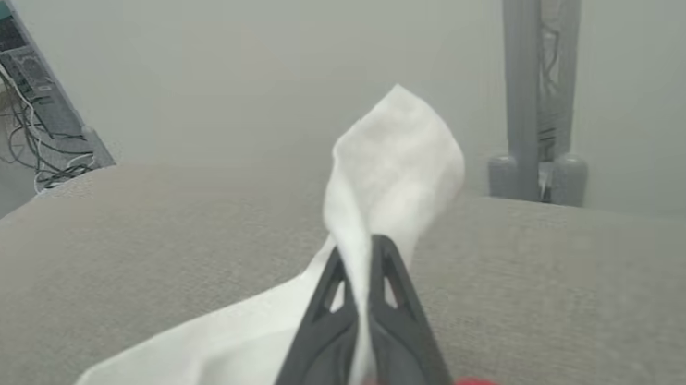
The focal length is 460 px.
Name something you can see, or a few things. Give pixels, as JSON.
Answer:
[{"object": "white cloth", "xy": [387, 167]}]

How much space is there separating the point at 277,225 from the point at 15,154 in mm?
1937

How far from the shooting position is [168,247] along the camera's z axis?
13.51 inches

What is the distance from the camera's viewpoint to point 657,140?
1.569ft

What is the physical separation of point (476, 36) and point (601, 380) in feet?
1.364

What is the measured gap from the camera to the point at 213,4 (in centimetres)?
67.3

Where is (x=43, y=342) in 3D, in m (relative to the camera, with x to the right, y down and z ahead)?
(-0.189, 0.094, 0.284)

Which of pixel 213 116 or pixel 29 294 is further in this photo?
pixel 213 116

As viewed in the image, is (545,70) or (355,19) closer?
(545,70)

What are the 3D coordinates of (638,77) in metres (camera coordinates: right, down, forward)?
(0.300, -0.118, 0.454)

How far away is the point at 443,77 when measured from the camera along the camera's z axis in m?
0.558

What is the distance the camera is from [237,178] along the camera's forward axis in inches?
16.98

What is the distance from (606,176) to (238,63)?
542 millimetres

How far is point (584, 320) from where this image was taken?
208 millimetres

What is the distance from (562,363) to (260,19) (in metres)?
0.591

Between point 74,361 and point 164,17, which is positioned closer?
point 74,361

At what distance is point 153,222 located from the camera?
38.4 cm

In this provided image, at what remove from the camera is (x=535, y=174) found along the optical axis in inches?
22.73
